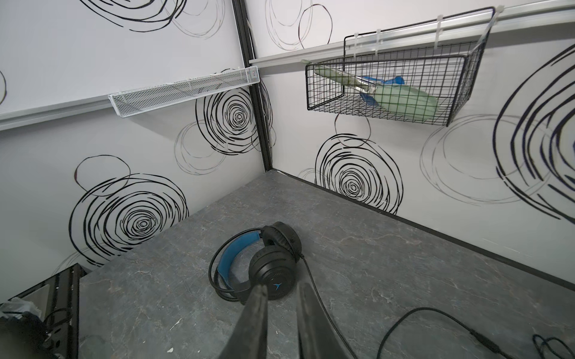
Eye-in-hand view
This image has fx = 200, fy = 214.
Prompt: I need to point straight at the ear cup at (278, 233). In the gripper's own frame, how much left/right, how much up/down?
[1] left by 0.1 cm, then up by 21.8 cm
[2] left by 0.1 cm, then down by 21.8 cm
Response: [2]

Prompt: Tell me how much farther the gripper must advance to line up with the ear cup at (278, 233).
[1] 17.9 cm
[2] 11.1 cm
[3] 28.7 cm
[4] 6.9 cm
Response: [3]

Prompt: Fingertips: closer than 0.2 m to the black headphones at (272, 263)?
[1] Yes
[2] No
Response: [2]

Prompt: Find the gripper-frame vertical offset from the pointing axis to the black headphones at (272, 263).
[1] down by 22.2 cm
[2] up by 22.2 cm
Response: [1]

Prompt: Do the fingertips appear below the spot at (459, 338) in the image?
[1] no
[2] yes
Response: [1]

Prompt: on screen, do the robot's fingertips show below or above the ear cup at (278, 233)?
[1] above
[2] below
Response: [2]

